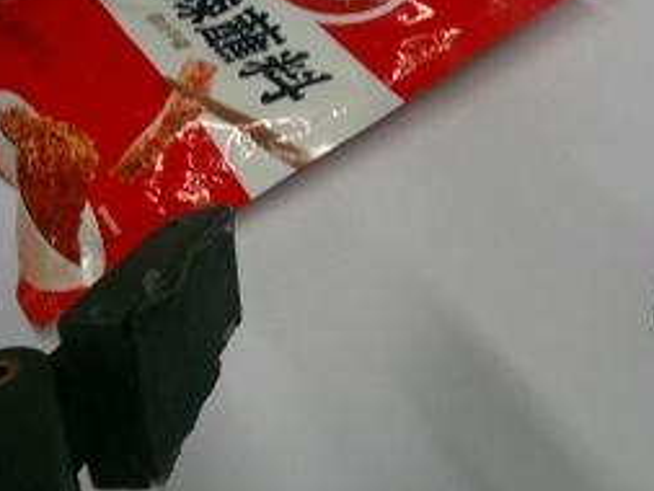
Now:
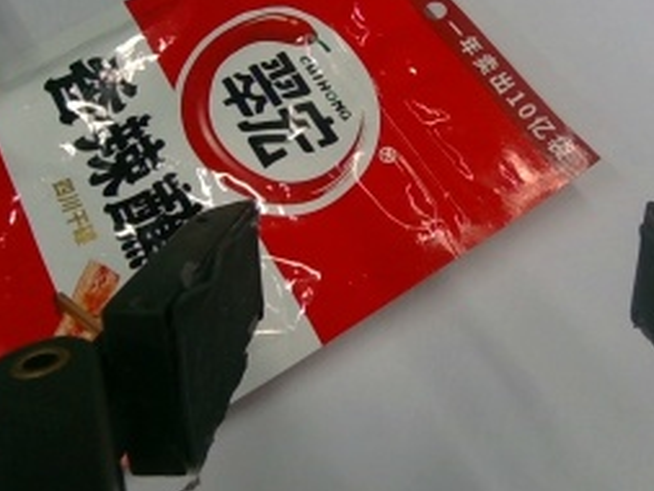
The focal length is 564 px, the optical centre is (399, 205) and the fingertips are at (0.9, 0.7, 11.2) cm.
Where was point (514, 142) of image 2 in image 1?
out of view
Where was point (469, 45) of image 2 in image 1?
out of view
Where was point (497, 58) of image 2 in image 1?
out of view
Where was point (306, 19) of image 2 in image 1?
out of view
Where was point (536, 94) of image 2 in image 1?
out of view
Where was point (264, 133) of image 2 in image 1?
out of view
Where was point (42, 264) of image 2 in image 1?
[147, 60]
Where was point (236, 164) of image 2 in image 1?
out of view
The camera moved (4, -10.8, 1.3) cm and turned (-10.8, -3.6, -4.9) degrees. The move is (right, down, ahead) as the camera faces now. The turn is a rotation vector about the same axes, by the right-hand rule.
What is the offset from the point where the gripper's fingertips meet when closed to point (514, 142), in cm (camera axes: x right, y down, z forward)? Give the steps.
Same point in image 1: out of view, so can't triangulate
Estimated depth ≈ 18.1 cm
Right of the camera = (x − centre x) × depth ÷ focal length = (514 − 399) × 18.1 ÷ 564 = 3.7 cm
Down from the camera = (y − centre y) × depth ÷ focal length = (142 − 205) × 18.1 ÷ 564 = -2.0 cm
Offset = (right, down, depth) − fingertips = (3.7, -2.0, 18.1) − (0.9, 0.7, 11.2) = (2.8, -2.7, 6.9) cm
Would closing now pinch that exact spot? no
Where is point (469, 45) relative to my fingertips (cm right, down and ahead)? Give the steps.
Same point in image 1: out of view, so can't triangulate
Estimated depth ≈ 19.5 cm
Right of the camera = (x − centre x) × depth ÷ focal length = (469 − 399) × 19.5 ÷ 564 = 2.4 cm
Down from the camera = (y − centre y) × depth ÷ focal length = (45 − 205) × 19.5 ÷ 564 = -5.5 cm
Offset = (right, down, depth) − fingertips = (2.4, -5.5, 19.5) − (0.9, 0.7, 11.2) = (1.5, -6.2, 8.3) cm
Would closing now pinch that exact spot? no
